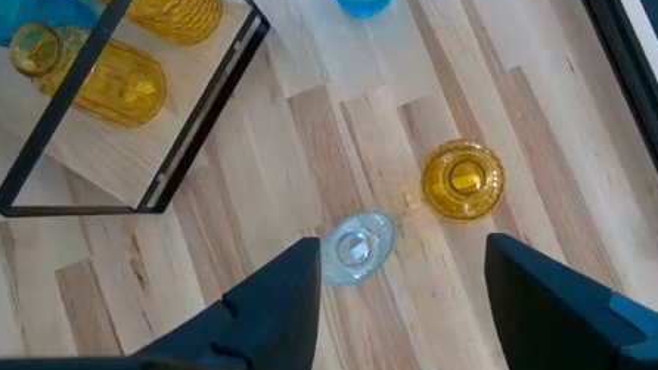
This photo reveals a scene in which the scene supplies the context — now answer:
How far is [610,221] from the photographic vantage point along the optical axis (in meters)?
0.39

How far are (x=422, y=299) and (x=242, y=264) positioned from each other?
16.3cm

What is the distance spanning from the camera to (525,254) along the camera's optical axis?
0.09m

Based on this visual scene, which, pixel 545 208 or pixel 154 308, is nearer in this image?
pixel 545 208

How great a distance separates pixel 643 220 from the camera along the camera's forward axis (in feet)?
1.26

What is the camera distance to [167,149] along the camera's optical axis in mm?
409

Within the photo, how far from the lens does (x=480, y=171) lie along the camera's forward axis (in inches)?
12.57

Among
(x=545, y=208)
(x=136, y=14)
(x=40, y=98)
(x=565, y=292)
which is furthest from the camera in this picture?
(x=40, y=98)

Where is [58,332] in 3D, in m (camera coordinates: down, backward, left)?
(0.138, -0.466, 0.254)

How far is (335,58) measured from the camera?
435 mm

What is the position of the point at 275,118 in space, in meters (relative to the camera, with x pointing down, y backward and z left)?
(-0.061, -0.441, 0.048)

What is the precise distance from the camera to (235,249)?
0.44 meters

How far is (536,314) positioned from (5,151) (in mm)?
541

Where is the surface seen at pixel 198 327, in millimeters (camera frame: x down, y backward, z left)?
(19, -66, 17)

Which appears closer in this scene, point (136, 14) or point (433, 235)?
point (136, 14)

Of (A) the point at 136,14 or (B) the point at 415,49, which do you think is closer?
(A) the point at 136,14

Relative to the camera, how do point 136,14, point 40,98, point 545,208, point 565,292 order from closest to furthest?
point 565,292
point 136,14
point 545,208
point 40,98

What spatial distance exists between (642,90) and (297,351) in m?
0.41

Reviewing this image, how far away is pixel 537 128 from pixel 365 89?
0.15 m

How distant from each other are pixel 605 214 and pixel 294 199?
0.878 ft

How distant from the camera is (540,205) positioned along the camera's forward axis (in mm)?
398

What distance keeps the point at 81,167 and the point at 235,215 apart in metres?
0.14

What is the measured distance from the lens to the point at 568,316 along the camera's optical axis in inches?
2.70
